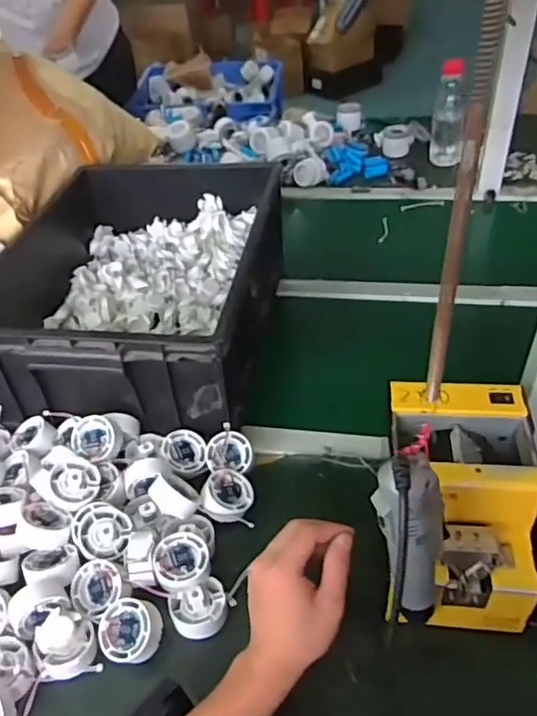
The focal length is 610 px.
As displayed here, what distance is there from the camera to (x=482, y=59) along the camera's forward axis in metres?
0.25

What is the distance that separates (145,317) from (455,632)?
0.58 meters

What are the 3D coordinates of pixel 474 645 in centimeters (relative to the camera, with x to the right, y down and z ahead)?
(18.5, 25.9, 53.9)

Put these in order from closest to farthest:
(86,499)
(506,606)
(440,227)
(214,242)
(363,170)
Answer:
(506,606) < (86,499) < (214,242) < (440,227) < (363,170)

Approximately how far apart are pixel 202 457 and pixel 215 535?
0.334 feet

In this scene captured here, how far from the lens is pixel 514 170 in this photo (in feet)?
4.17

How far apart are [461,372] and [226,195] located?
47.0 centimetres

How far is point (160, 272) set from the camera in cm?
92.7

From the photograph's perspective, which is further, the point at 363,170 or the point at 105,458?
the point at 363,170

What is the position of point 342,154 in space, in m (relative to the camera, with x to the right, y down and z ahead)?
(0.159, -0.441, 1.349)

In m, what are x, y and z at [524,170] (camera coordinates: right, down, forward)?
(0.514, -0.375, 1.262)

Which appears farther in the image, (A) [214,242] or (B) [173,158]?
(B) [173,158]

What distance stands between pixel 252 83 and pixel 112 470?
1.92 m

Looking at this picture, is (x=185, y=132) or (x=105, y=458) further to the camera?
(x=185, y=132)

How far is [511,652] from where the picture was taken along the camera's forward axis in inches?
21.04

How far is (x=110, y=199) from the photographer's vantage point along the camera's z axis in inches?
40.74

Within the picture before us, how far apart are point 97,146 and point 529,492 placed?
92.2 centimetres

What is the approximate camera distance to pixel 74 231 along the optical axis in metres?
1.01

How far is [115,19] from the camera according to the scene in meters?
1.90

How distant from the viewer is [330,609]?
459 millimetres

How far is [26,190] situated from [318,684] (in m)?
0.80

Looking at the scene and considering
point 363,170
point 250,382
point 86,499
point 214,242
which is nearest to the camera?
point 86,499

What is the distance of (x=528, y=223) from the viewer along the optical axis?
3.780 feet
